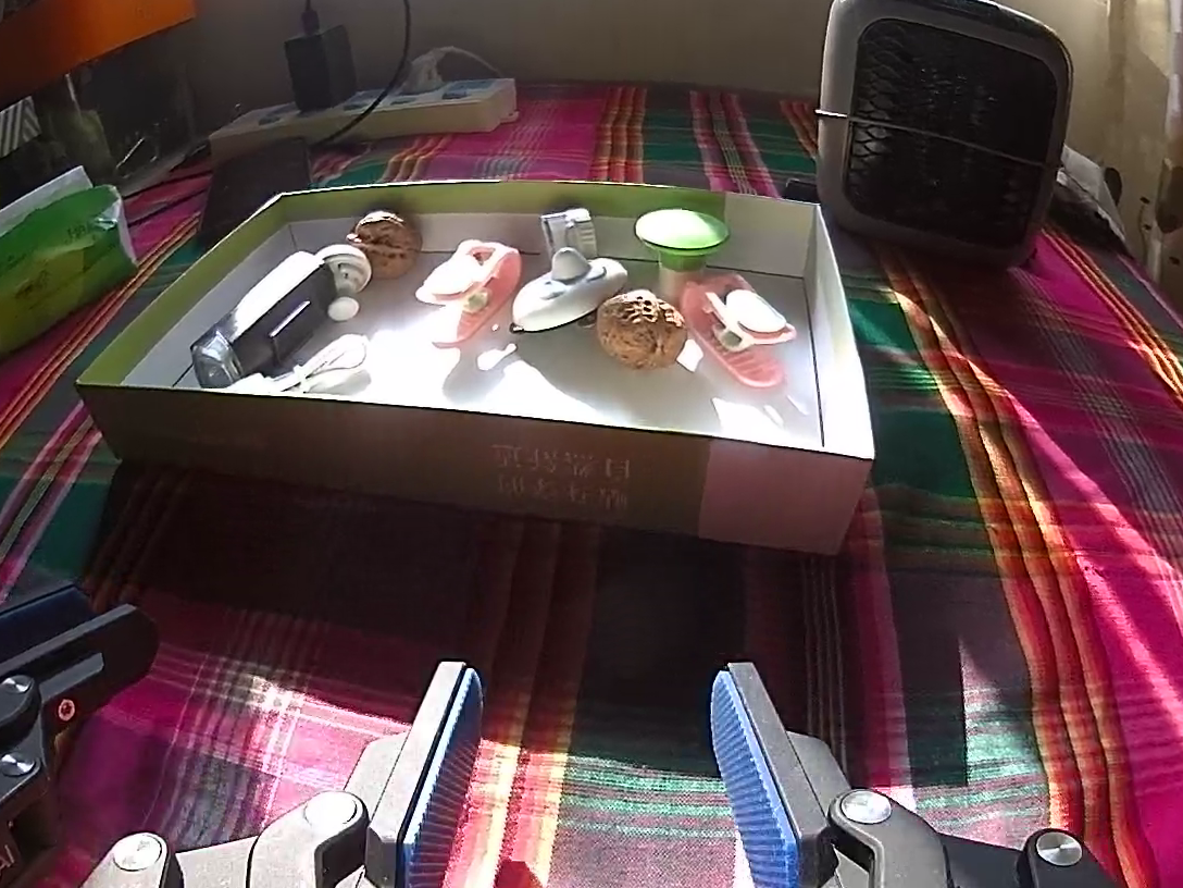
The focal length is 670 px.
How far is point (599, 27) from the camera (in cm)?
47.6
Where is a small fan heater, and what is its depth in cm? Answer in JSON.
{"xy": [938, 120], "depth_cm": 22.9}
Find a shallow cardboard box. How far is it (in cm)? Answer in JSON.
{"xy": [487, 457], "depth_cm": 16.0}
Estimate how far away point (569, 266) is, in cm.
21.7
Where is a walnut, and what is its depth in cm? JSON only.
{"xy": [642, 330], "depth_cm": 19.8}
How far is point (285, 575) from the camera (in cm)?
16.7
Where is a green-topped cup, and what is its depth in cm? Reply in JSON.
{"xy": [680, 234], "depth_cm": 22.0}
